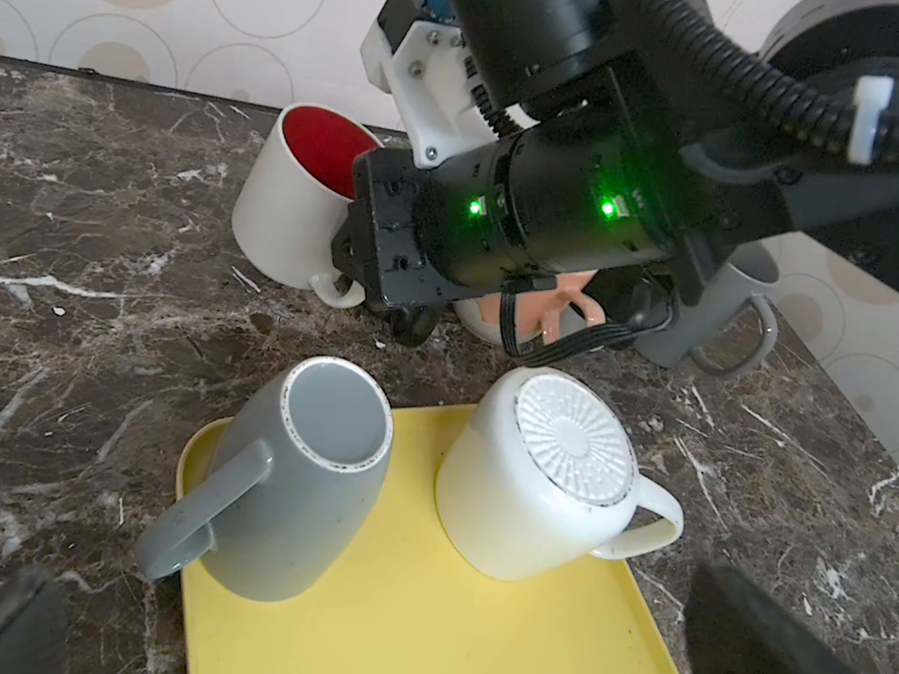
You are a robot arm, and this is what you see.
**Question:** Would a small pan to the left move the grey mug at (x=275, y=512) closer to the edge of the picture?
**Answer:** No

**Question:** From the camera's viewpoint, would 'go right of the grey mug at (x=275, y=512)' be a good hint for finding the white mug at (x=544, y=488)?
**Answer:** Yes

